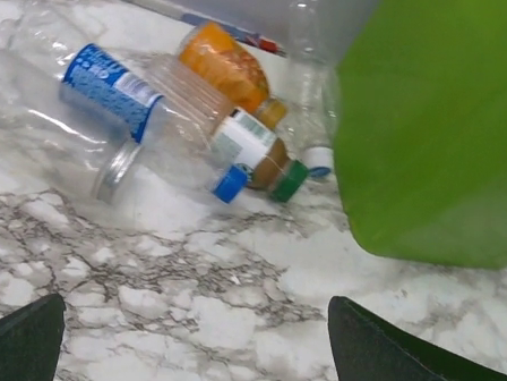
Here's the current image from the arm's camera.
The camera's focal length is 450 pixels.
> Does the hand show up to the right of the white cap at (316, 157) in the frame? Return JSON.
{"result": false}
> In the image, is the white cap at (316, 157) down or up with respect to the bottle at (209, 51)? Return JSON.
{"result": "down"}
> Toward which side of the frame must the white cap at (316, 157) be moved to get to the bottle at (209, 51)? Say left or right. Return JSON.
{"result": "left"}
